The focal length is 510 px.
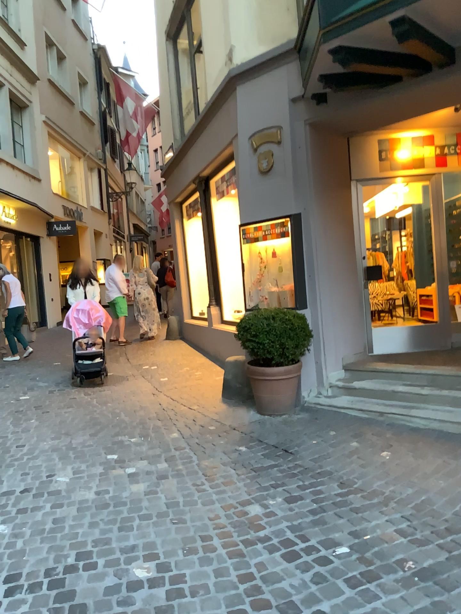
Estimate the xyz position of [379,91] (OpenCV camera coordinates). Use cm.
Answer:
(130, -182, 443)

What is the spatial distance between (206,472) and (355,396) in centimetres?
196

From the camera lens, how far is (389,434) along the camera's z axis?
4.13 m

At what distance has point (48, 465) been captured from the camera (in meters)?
3.74

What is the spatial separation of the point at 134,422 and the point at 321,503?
7.50ft

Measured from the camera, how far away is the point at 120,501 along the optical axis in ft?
10.2

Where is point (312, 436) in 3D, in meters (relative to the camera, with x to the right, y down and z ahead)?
(0.68, 1.11, 4.17)

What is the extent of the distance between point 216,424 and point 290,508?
69.1 inches

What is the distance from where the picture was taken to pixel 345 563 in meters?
2.38

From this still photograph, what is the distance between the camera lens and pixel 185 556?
249 cm

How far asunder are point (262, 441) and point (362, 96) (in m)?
3.11

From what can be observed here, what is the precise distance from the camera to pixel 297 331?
4.73m

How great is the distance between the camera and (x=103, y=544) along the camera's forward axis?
263 centimetres

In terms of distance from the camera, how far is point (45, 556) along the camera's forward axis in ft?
8.32

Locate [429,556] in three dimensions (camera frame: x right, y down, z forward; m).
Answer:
(0.94, 1.21, 2.40)

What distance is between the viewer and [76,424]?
472 centimetres

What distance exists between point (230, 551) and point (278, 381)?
2308mm
